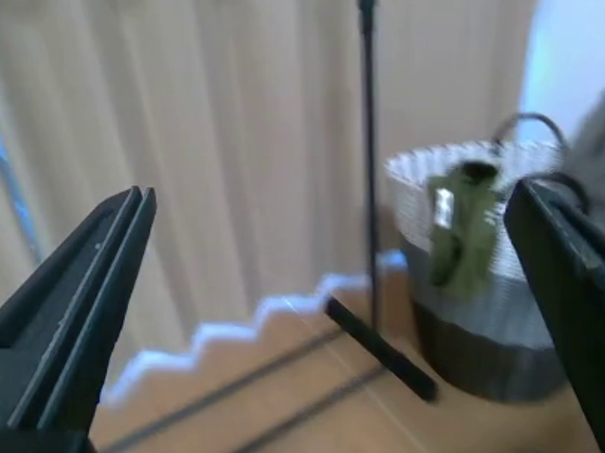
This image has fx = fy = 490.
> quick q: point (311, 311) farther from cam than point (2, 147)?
Yes.
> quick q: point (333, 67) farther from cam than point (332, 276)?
No.
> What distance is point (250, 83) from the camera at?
101.2 cm, roughly.
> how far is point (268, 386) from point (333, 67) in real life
Roughly 72.7 cm in a straight line.
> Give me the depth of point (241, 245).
Close to 112.8 cm.
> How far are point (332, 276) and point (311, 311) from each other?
Straight line: 11.2 cm.
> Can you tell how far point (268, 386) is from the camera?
108.8 cm, roughly.
